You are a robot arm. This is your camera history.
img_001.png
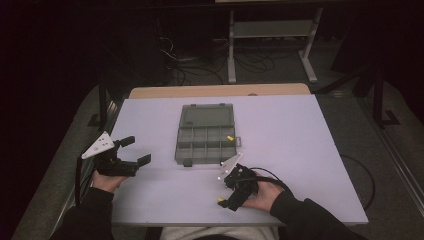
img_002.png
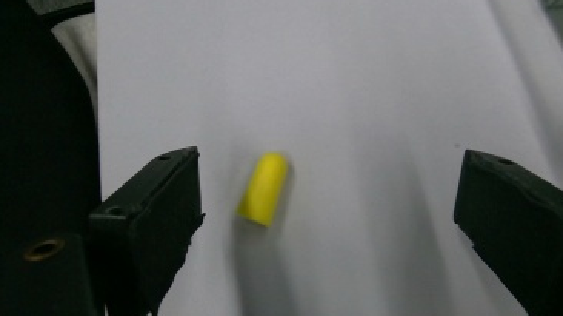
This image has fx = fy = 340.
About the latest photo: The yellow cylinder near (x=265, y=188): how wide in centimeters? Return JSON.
{"estimate_cm": 1.2}
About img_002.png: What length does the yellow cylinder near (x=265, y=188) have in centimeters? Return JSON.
{"estimate_cm": 2.4}
